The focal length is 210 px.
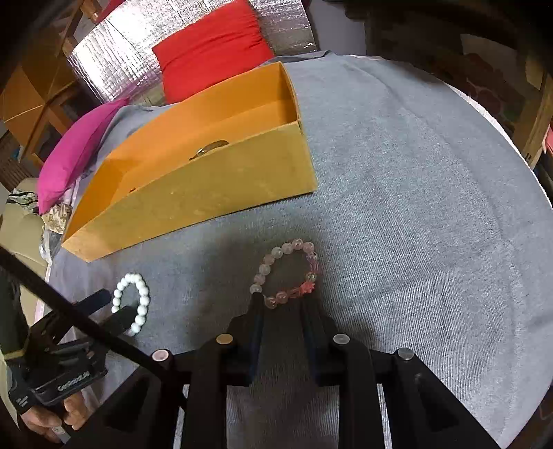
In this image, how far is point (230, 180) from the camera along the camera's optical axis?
0.139 metres

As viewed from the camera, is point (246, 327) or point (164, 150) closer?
point (246, 327)

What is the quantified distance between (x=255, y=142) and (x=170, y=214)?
3.98 inches

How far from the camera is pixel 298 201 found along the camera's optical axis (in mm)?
165

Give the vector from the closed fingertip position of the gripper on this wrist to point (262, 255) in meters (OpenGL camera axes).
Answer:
(-0.014, 0.028, -0.023)

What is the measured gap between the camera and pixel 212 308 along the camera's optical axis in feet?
0.472

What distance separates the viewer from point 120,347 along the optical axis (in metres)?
0.047

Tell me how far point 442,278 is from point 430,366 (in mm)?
57

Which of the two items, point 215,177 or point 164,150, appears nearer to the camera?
point 215,177

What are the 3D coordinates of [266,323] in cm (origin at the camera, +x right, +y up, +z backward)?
(-0.9, -5.1, -12.9)

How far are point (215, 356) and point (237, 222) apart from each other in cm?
12.2

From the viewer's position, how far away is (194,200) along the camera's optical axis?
0.503ft

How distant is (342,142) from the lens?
18.3 cm

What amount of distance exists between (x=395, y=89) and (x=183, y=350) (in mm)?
385

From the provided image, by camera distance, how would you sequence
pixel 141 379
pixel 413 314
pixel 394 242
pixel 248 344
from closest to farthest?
pixel 141 379
pixel 248 344
pixel 413 314
pixel 394 242

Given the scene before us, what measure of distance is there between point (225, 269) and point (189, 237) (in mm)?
54

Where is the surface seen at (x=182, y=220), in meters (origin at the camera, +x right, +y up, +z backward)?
(-0.087, 0.020, -0.175)

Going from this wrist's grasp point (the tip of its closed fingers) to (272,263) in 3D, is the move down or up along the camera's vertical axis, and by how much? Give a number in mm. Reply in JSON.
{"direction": "up", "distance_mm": 23}

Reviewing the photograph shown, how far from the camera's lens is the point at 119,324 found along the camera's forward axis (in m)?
0.135

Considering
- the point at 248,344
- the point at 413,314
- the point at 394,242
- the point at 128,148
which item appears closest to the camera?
the point at 248,344

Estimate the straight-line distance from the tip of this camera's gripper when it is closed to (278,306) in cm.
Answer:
0.5

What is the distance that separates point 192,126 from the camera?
0.905 feet

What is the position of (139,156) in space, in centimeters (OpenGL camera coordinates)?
(-25.8, 16.0, -30.4)

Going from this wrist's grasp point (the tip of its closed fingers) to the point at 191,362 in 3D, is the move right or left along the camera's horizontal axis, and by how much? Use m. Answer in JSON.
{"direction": "left", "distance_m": 0.035}

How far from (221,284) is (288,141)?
0.109 metres

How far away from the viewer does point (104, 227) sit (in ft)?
0.552

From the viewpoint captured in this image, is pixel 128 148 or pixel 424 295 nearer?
pixel 424 295
